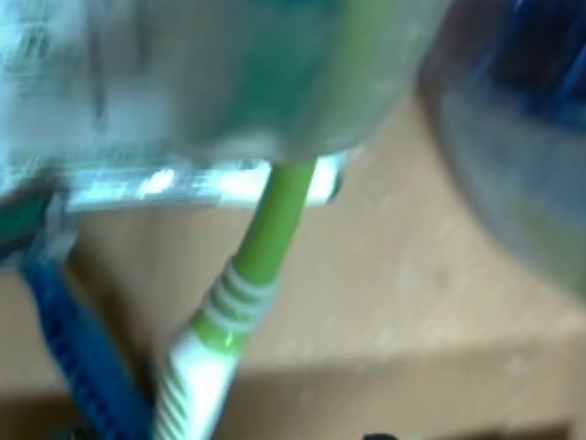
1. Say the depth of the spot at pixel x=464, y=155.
16.0 centimetres
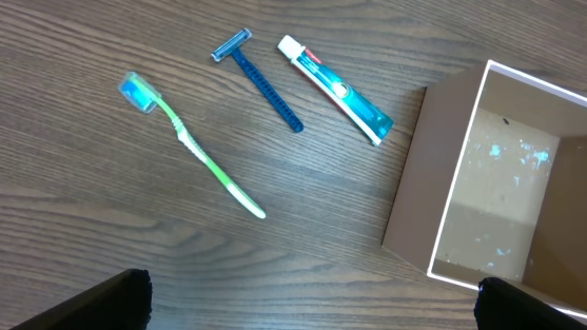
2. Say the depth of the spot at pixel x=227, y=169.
35.0 centimetres
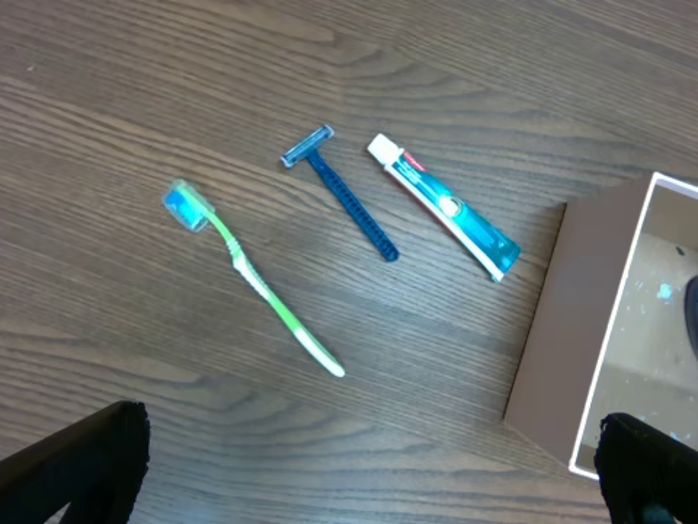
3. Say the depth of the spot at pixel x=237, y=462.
35.0 centimetres
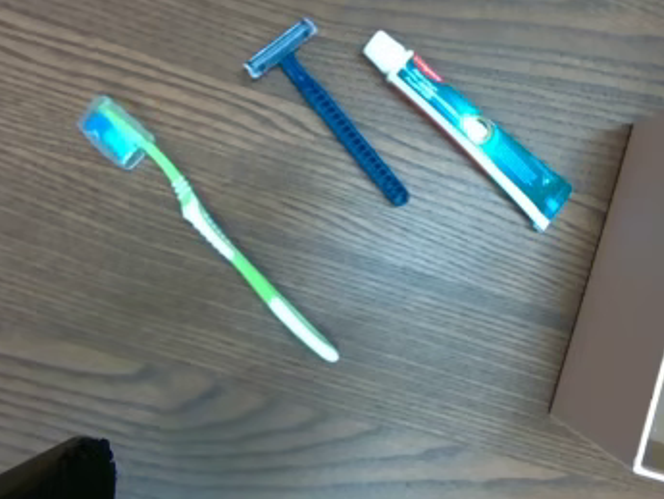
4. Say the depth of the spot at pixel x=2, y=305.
35.1 centimetres
